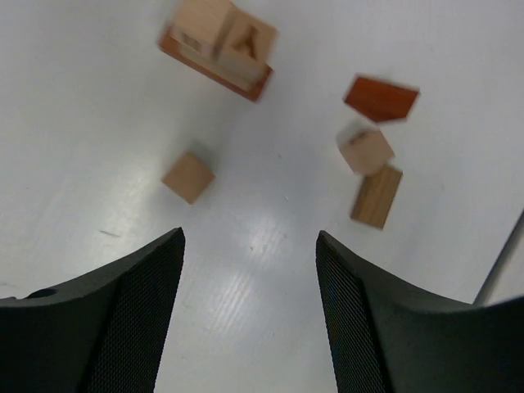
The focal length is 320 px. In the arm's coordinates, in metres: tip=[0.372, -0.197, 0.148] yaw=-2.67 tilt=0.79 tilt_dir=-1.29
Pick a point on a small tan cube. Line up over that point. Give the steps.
Small tan cube: pixel (190, 176)
Spot straight below the gripper: (225, 201)
Error right in the image ≈ -0.030 m
Error up in the image ≈ 0.023 m
Image right, in the arm's axes = (cos(yaw), sin(yaw)) = (cos(-2.67), sin(-2.67)) = (-0.891, -0.454)
Image up, in the arm's axes = (-sin(yaw), cos(yaw)) = (0.454, -0.891)
Move = error right * image right + error up * image up = -0.030 * (-0.891, -0.454) + 0.023 * (0.454, -0.891) = (0.037, -0.007) m
New position = tip + move = (0.372, -0.197) + (0.037, -0.007) = (0.409, -0.204) m
Length of the move = sqrt(0.037^2 + (-0.007)^2) = 0.038 m
Lined up already (within 0.02 m)? 0.038 >= 0.02, so no
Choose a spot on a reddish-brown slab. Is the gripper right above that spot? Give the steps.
Reddish-brown slab: pixel (382, 101)
Spot straight below the gripper: (225, 201)
Error right in the image ≈ 0.137 m
Error up in the image ≈ 0.090 m
Image right, in the arm's axes = (cos(yaw), sin(yaw)) = (cos(-2.67), sin(-2.67)) = (-0.891, -0.454)
Image up, in the arm's axes = (-sin(yaw), cos(yaw)) = (0.454, -0.891)
Move = error right * image right + error up * image up = 0.137 * (-0.891, -0.454) + 0.090 * (0.454, -0.891) = (-0.081, -0.142) m
New position = tip + move = (0.372, -0.197) + (-0.081, -0.142) = (0.291, -0.339) m
Length of the move = sqrt((-0.081)^2 + (-0.142)^2) = 0.163 m
Lined up (within 0.02 m)? 0.163 >= 0.02, so no
